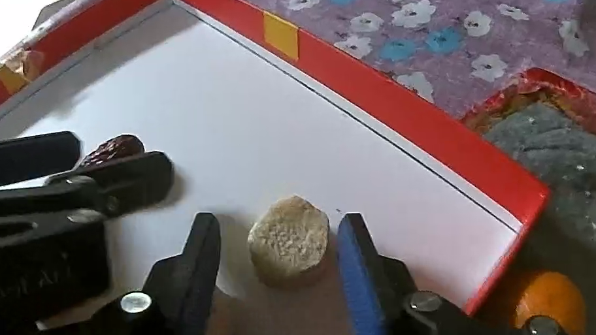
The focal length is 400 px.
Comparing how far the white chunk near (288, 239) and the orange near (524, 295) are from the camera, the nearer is the orange.
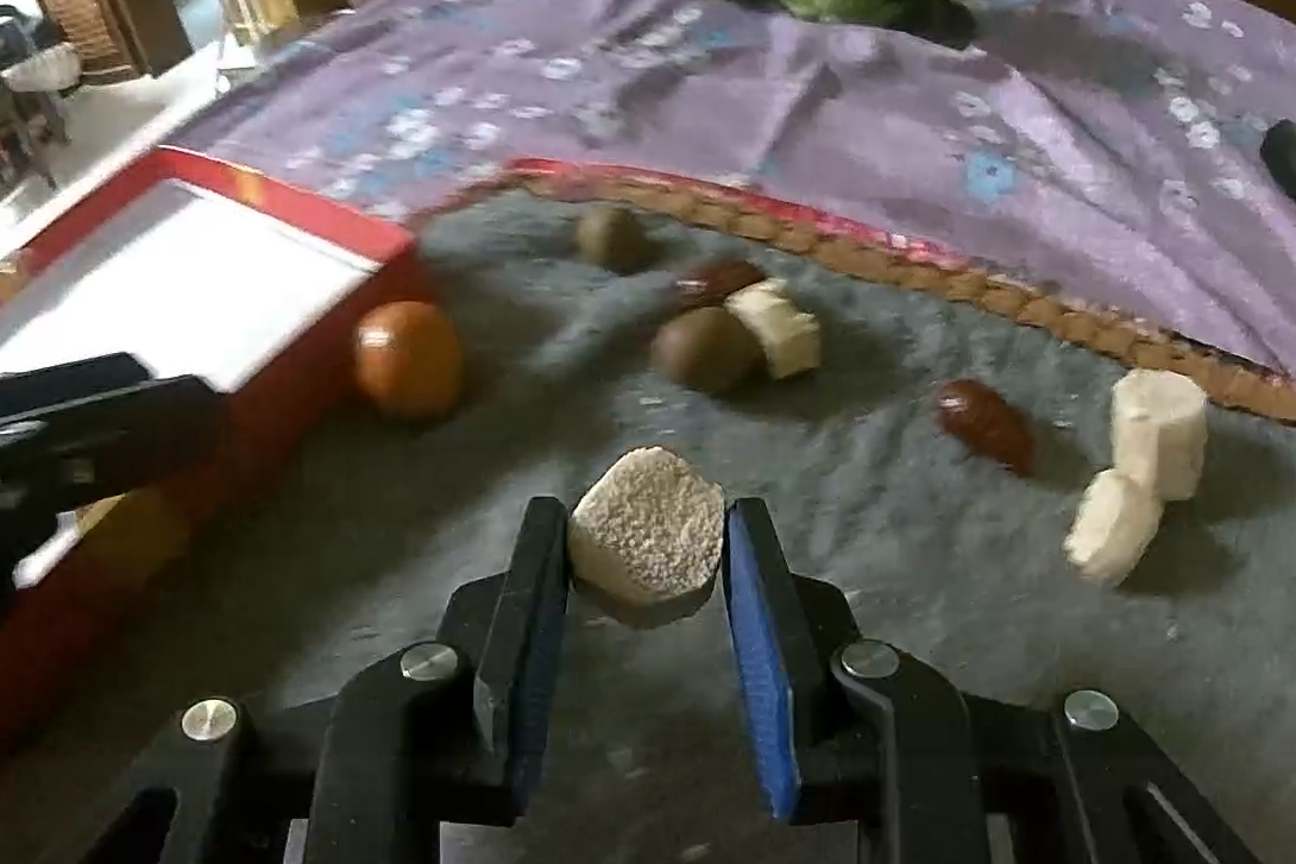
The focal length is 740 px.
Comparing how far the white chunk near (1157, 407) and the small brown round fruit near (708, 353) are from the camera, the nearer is the white chunk.
